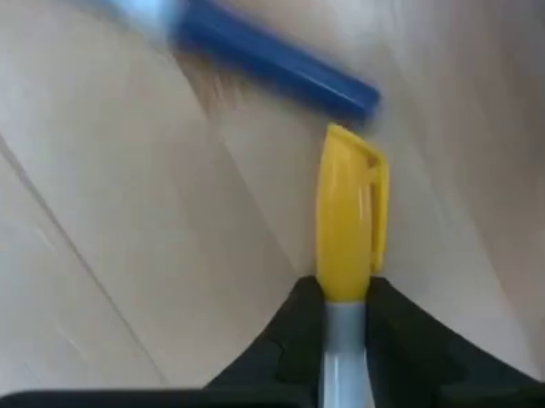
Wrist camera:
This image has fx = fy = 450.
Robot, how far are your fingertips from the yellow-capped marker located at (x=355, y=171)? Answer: 32mm
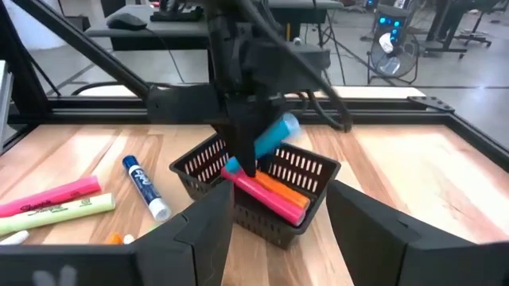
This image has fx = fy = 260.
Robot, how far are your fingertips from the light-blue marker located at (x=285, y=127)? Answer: 146mm
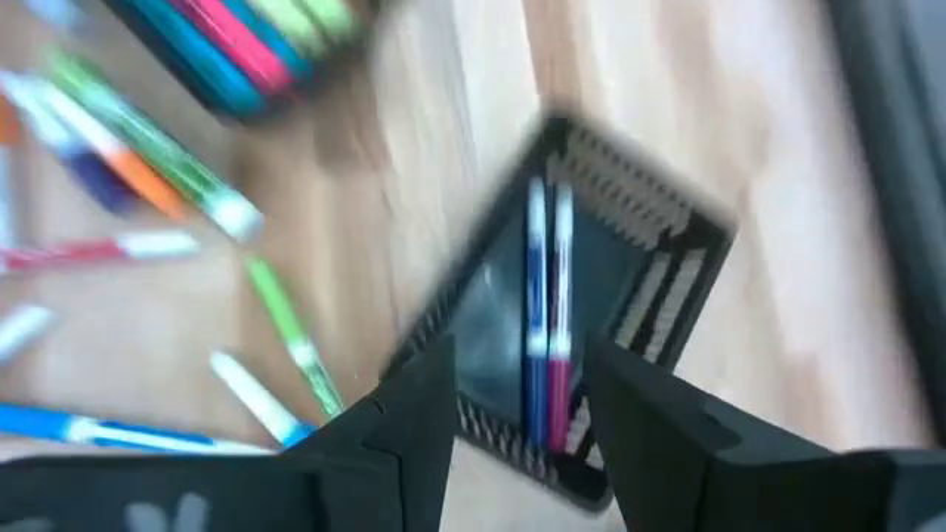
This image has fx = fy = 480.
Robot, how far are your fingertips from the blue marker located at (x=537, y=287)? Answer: 153mm
